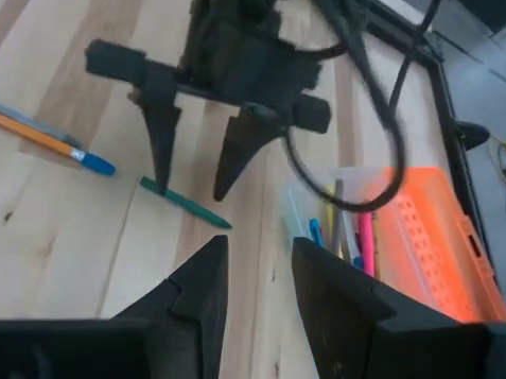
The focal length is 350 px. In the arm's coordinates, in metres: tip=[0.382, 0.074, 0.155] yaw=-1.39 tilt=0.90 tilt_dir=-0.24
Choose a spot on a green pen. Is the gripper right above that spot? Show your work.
Green pen: pixel (193, 208)
Where the gripper would land: (134, 305)
Gap right in the image ≈ 0.040 m
Gap up in the image ≈ 0.081 m
Image right, in the arm's axes = (cos(yaw), sin(yaw)) = (cos(-1.39), sin(-1.39)) = (0.180, -0.984)
Image up, in the arm's axes = (-sin(yaw), cos(yaw)) = (0.984, 0.180)
Move = gap right × image right + gap up × image up = 0.040 × (0.180, -0.984) + 0.081 × (0.984, 0.180) = (0.087, -0.025) m
New position = tip + move = (0.382, 0.074) + (0.087, -0.025) = (0.469, 0.049) m
Length of the move = √(0.087² + (-0.025)²) = 0.091 m
Lined up (within 0.02 m)? 0.091 ≥ 0.02, so no
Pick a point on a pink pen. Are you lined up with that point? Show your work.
Pink pen: pixel (366, 230)
Where the gripper would land: (134, 305)
Gap right in the image ≈ 0.226 m
Gap up in the image ≈ 0.085 m
Image right, in the arm's axes = (cos(yaw), sin(yaw)) = (cos(-1.39), sin(-1.39)) = (0.180, -0.984)
Image up, in the arm's axes = (-sin(yaw), cos(yaw)) = (0.984, 0.180)
Move = gap right × image right + gap up × image up = 0.226 × (0.180, -0.984) + 0.085 × (0.984, 0.180) = (0.124, -0.207) m
New position = tip + move = (0.382, 0.074) + (0.124, -0.207) = (0.506, -0.133) m
Length of the move = √(0.124² + (-0.207)²) = 0.241 m
Lined up (within 0.02 m)? 0.241 ≥ 0.02, so no
